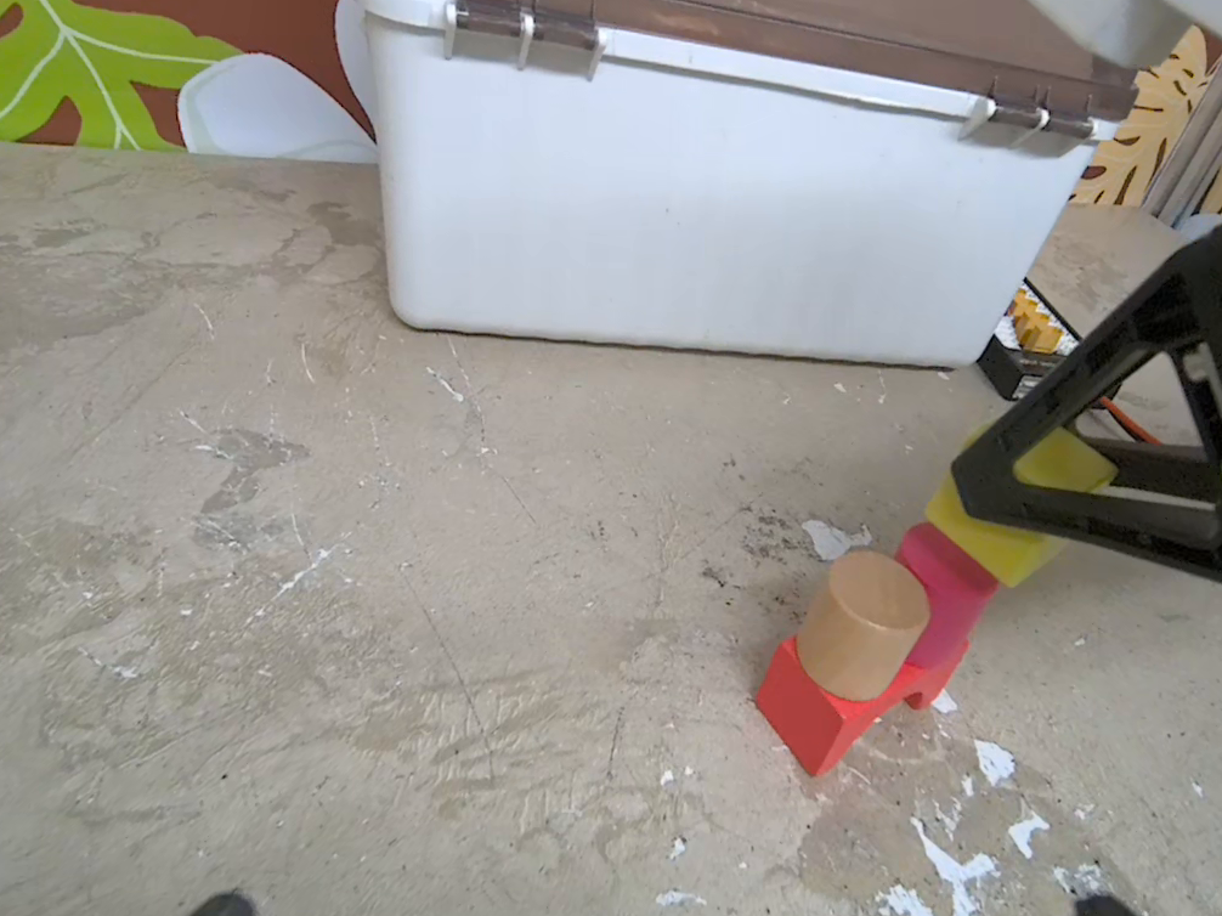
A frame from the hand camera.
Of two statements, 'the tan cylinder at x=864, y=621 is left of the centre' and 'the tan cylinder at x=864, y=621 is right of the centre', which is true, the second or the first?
the second
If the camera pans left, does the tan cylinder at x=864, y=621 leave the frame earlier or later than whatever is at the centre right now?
earlier
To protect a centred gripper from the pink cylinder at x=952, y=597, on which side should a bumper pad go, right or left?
right
